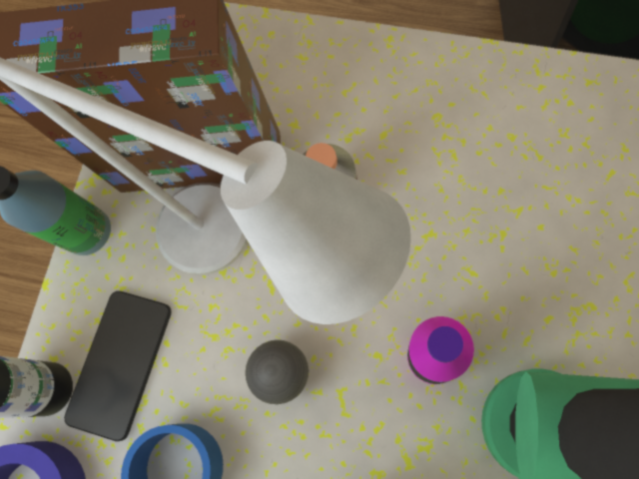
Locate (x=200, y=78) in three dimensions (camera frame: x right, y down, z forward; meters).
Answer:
(-0.098, -0.133, 0.511)

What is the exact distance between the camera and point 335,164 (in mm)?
606

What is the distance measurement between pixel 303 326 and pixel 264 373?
0.090 metres

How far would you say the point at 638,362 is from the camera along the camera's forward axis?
2.085ft

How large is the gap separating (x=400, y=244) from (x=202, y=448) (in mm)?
386

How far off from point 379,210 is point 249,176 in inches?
3.05

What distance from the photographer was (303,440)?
65.8cm

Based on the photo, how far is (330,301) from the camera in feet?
1.101

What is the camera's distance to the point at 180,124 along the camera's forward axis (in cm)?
58.9

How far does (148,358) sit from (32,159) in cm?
138.5

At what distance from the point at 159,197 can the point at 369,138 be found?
0.261m

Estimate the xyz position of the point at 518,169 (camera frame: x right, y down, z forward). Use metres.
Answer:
(0.233, -0.083, 0.706)

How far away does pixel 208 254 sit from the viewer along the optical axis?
2.317 feet

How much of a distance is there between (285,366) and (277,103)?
0.333m

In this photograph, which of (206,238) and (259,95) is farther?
(206,238)

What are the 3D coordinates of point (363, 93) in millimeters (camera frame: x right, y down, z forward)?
(55, -181, 755)

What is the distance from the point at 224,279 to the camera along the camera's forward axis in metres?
0.715

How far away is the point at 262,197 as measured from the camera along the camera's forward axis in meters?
0.294

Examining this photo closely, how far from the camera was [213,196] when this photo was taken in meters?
0.724
